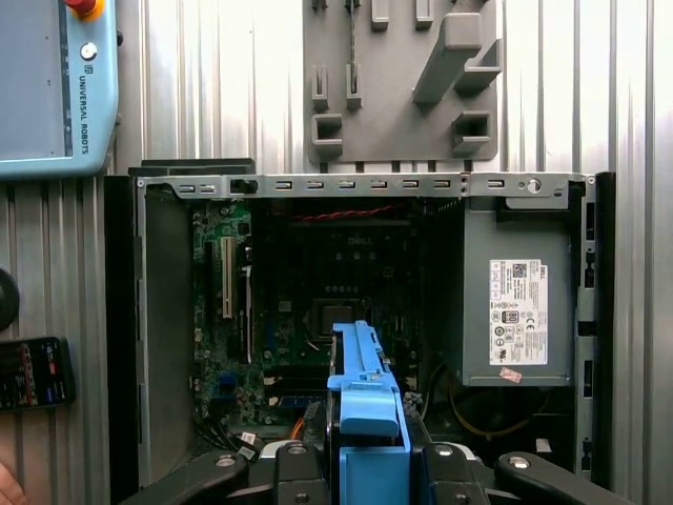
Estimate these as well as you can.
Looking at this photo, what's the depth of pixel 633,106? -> Roughly 449mm.
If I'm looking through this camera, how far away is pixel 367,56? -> Roughly 448mm.
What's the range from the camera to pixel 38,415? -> Roughly 474mm.
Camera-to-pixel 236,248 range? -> Roughly 442mm.
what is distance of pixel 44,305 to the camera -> Roughly 470mm.
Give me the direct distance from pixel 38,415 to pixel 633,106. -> Roughly 753mm.
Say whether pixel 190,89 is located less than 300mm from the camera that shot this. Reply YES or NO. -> NO.
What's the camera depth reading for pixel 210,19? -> Roughly 458mm.
